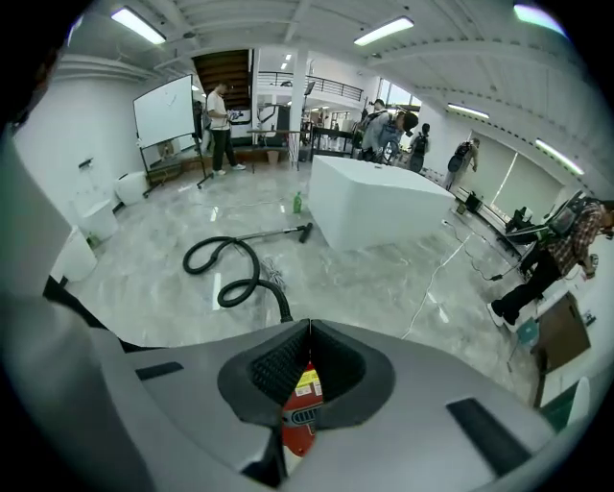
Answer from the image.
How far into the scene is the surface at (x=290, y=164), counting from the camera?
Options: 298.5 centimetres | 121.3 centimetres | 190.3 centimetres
298.5 centimetres
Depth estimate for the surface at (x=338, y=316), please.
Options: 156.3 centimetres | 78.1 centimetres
78.1 centimetres
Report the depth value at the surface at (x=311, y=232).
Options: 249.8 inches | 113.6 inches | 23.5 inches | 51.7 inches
51.7 inches
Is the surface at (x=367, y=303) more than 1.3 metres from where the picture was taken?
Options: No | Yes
No
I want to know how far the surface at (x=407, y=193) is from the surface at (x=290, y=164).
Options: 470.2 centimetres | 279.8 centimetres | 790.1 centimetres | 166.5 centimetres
279.8 centimetres
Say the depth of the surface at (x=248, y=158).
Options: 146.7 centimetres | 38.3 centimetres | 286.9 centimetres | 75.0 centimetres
286.9 centimetres
